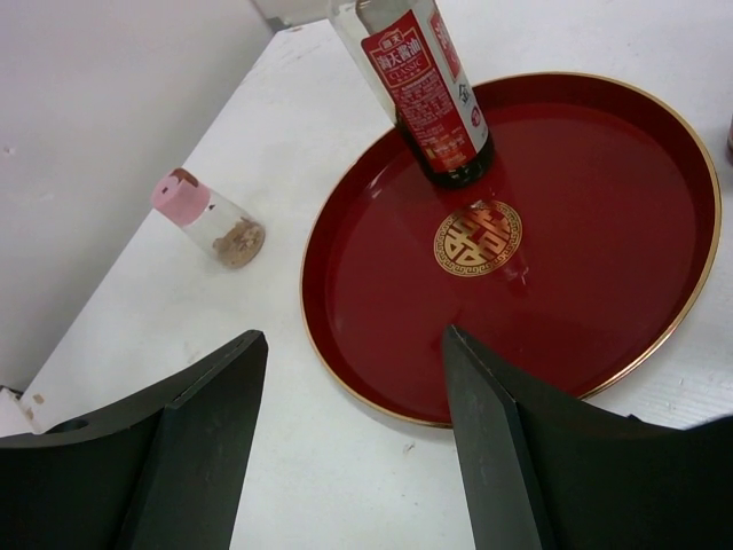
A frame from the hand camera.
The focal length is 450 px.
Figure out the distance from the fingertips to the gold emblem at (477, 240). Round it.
around 9 in

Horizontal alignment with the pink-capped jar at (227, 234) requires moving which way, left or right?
left

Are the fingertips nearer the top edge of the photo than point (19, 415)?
yes

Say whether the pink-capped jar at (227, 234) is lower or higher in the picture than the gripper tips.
higher

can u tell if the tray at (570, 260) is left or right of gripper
right

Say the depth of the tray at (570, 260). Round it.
around 12 in

